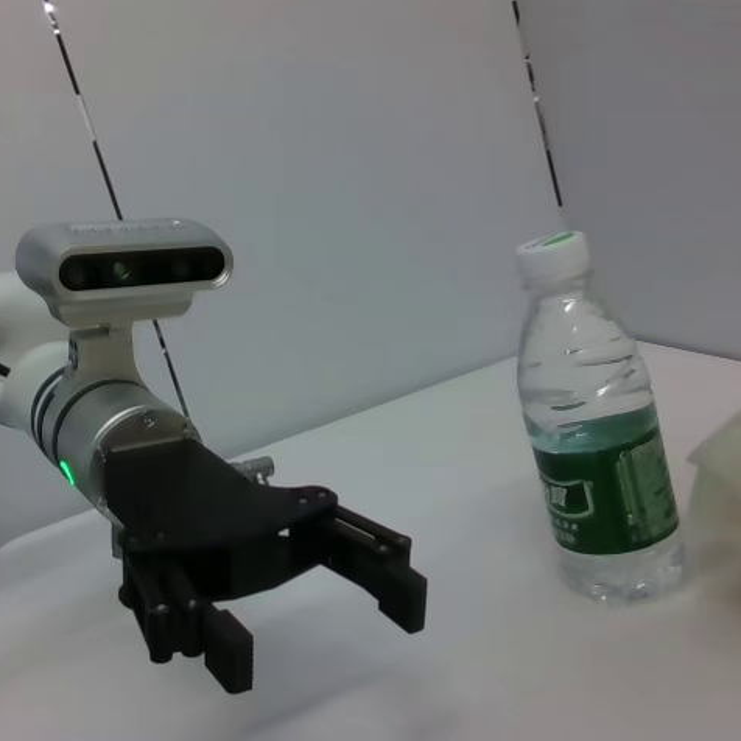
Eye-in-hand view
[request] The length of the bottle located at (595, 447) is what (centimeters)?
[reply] About 17.9 cm, I think.
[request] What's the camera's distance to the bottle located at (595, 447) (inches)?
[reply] About 17.2 in.
